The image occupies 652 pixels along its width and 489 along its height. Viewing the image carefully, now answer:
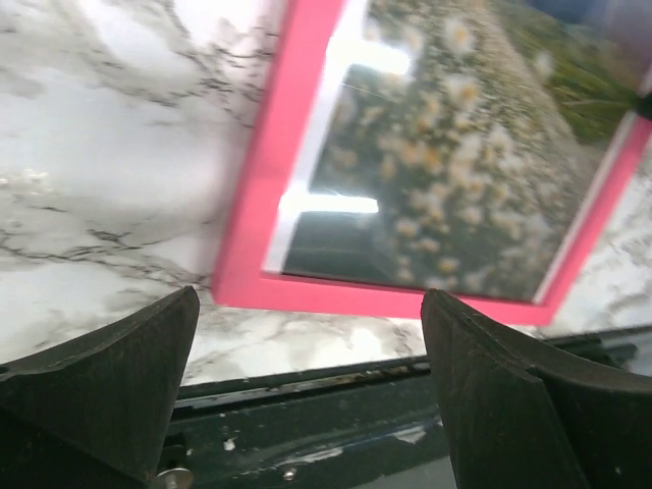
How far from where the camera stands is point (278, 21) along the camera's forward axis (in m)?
0.19

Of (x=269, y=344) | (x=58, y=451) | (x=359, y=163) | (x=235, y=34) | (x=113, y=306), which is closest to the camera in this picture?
(x=58, y=451)

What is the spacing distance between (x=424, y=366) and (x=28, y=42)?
1.150 feet

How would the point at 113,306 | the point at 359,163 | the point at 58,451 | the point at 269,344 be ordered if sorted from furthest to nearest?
the point at 269,344 → the point at 359,163 → the point at 113,306 → the point at 58,451

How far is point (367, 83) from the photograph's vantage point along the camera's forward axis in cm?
22.3

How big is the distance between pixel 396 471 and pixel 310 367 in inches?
7.83

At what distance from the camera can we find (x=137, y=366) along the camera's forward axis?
0.327 ft

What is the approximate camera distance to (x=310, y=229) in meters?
0.24

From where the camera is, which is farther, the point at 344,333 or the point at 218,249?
the point at 344,333

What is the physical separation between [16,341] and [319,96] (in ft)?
0.65

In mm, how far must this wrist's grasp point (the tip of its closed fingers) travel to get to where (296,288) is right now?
94

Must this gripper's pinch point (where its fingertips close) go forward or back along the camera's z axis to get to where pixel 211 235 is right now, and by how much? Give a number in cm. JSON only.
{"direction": "forward", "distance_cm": 7.2}

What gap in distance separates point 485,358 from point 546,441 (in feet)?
0.09

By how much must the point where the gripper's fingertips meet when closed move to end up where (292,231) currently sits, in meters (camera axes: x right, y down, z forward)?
(-0.015, -0.029, 0.088)

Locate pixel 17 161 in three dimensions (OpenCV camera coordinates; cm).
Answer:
(-13.3, -3.8, 16.9)

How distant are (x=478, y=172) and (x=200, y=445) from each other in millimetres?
275

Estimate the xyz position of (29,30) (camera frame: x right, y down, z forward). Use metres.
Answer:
(-0.117, -0.085, 0.154)

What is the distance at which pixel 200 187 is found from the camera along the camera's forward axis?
0.21 m

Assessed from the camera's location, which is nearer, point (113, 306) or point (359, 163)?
point (113, 306)

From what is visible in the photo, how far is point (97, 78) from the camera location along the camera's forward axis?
0.555 ft

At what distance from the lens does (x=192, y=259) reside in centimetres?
22.1

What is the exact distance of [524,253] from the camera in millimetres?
340

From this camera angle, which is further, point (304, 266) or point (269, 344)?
point (269, 344)

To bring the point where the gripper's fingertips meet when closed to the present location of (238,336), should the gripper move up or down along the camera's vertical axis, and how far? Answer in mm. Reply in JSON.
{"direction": "down", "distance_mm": 37}

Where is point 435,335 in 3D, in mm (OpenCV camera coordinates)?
(35, 28, 131)

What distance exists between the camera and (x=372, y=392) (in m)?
0.34

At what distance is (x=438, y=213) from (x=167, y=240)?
17.6 cm
